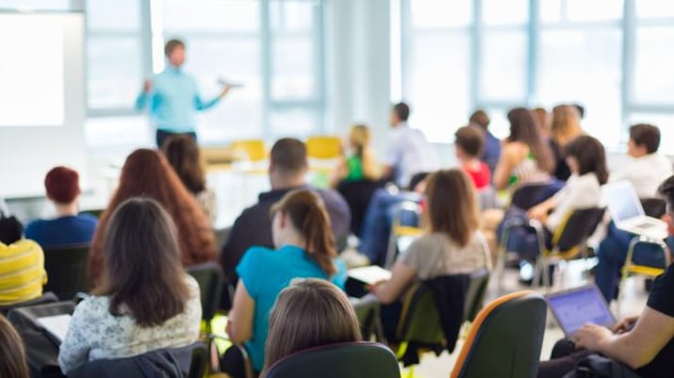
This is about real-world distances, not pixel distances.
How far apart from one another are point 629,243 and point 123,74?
239 inches

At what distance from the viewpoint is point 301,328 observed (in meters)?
2.25

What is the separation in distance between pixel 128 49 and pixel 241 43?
5.47 feet

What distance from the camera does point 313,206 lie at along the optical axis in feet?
12.1

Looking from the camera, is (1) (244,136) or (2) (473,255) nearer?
(2) (473,255)

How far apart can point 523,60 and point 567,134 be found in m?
3.43

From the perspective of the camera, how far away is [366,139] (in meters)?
7.71

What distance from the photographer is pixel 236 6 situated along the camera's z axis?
450 inches

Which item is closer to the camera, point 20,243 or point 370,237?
point 20,243

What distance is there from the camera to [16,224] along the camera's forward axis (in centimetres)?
415

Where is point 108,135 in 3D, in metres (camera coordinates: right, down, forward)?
(-2.39, -0.56, 10.28)

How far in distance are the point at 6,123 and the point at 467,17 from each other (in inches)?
222

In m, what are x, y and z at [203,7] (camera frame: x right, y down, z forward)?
(-1.52, -2.06, 11.12)

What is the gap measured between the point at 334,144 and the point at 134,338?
8191mm

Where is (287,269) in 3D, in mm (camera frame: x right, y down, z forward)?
(-181, 295, 3613)

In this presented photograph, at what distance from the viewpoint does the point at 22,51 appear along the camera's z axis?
803 centimetres

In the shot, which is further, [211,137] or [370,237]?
[211,137]

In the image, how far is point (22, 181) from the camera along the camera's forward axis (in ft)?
27.1

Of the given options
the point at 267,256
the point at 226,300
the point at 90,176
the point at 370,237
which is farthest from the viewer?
the point at 90,176

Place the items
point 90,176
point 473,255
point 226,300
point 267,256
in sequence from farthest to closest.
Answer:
point 90,176 → point 226,300 → point 473,255 → point 267,256

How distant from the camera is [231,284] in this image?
5.11 m

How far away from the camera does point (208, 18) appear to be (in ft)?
36.8

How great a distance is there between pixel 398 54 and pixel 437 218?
802 centimetres
